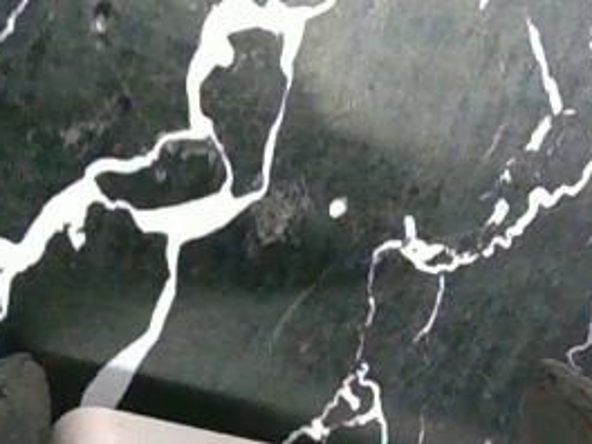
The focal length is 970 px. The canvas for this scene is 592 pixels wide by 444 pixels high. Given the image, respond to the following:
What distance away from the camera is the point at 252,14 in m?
0.136

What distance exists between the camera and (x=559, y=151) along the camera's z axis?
168 mm

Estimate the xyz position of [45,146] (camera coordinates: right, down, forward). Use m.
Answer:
(-0.034, -0.010, 0.134)

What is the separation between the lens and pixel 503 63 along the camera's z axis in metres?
0.156

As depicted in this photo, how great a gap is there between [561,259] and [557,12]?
4.8cm

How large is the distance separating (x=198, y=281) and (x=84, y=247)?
1.9 centimetres

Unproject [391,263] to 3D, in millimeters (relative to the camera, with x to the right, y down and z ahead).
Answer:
(16, 7, 166)

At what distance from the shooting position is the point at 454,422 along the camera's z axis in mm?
190

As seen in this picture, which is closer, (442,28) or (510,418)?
(442,28)

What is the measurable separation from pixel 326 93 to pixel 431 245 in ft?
0.120

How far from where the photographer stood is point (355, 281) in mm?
164

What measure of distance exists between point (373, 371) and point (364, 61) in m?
0.059

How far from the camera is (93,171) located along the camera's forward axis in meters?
0.138

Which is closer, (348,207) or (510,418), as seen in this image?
(348,207)

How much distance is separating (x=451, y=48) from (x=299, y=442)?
0.076m

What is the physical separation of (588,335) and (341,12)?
0.090 meters

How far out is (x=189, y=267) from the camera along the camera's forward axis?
5.95 inches

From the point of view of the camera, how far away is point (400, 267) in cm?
16.7

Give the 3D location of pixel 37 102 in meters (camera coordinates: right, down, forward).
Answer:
(-0.035, -0.016, 0.130)

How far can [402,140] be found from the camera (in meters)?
0.155
